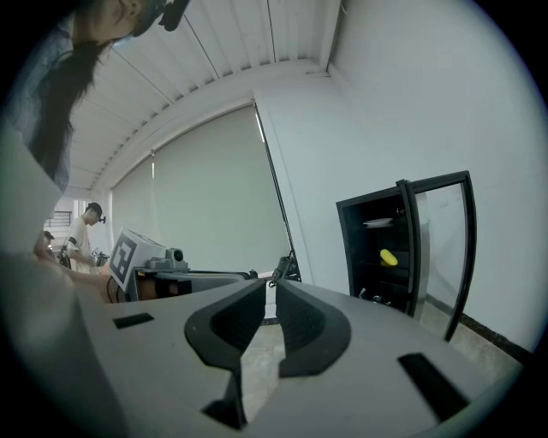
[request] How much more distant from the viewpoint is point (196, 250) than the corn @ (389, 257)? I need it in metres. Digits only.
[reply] 0.93
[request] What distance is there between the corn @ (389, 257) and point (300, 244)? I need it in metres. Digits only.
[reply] 0.68
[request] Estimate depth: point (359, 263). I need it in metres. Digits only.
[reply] 0.67
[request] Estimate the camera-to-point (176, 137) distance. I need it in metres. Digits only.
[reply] 1.47
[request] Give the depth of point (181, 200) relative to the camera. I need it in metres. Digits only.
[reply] 1.47
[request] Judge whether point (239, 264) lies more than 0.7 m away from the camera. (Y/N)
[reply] Y
